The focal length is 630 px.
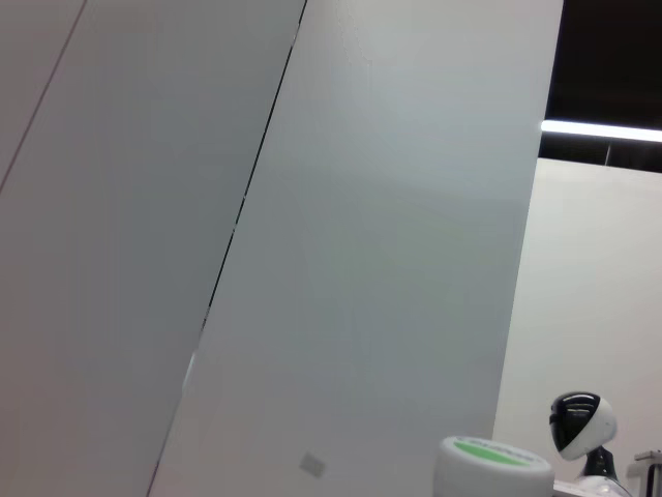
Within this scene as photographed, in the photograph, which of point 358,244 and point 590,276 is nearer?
point 358,244

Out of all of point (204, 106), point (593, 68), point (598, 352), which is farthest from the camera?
point (593, 68)

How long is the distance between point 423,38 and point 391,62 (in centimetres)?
6.5

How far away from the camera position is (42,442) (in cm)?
61.6

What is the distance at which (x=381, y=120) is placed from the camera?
95.8cm

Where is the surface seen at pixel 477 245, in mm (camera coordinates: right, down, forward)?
(207, -7, 851)

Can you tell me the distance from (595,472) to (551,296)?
33.05 inches

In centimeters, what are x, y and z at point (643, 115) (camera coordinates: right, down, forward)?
(178.6, -75.9, 355.5)

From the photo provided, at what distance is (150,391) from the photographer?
794 mm

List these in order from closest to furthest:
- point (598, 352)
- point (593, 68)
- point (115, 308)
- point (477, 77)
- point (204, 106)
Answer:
point (115, 308), point (204, 106), point (477, 77), point (598, 352), point (593, 68)

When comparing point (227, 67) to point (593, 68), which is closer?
point (227, 67)

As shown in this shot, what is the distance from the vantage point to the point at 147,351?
0.77 meters

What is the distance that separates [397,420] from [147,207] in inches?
15.66

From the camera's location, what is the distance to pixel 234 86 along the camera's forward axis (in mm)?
877

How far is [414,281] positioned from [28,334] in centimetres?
47.7

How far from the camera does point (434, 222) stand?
0.88m

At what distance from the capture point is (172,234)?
0.78 meters

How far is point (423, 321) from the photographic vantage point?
82.7cm

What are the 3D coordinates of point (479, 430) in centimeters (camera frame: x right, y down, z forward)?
(18.7, 21.6, 76.4)

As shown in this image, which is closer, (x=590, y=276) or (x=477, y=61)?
(x=477, y=61)

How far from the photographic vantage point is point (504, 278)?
82.8 centimetres

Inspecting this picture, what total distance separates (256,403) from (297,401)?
0.182 feet

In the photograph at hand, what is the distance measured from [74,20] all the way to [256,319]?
1.454 ft
